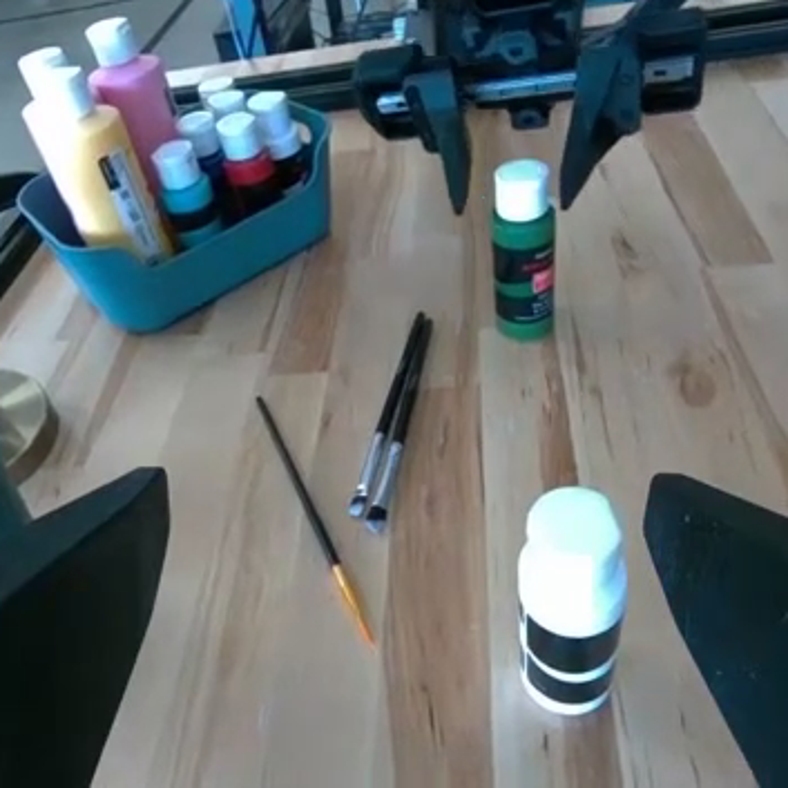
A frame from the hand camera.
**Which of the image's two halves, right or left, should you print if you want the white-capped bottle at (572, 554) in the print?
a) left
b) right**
b) right

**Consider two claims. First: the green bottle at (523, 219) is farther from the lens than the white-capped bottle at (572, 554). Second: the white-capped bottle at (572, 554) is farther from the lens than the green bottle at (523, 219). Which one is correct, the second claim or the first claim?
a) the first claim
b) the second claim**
a) the first claim

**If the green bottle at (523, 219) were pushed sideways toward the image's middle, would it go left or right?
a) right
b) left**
b) left

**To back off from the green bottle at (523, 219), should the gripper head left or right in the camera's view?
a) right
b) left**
b) left

